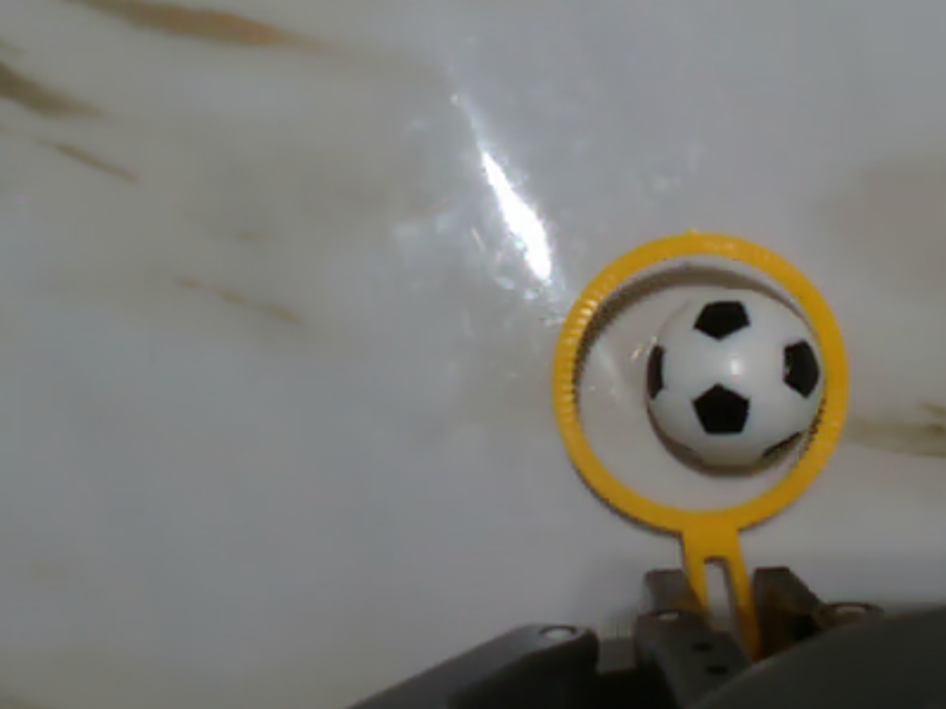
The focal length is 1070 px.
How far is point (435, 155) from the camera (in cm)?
23.8
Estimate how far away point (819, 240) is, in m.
0.236
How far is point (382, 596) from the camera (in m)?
0.233
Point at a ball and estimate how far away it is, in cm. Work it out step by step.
Position in the image: (731, 368)
Endpoints: (736, 290), (736, 468)
Span in pixels = 468 - 290 = 178 px
True span ≈ 3.5 cm
Depth = focal length * true span / span in pixels = 1070 * 3.5 / 178 = 21.0 cm
